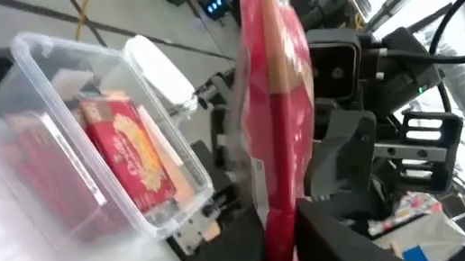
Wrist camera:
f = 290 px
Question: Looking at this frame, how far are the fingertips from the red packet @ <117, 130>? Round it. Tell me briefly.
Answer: Around 0.33 m, I'd say.

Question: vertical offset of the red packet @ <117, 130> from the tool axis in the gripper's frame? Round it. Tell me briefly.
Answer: Shift 0.03 m down.

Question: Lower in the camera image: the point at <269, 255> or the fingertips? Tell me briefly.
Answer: The point at <269, 255> is lower in the camera image.

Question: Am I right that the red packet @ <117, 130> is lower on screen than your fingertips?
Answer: No.

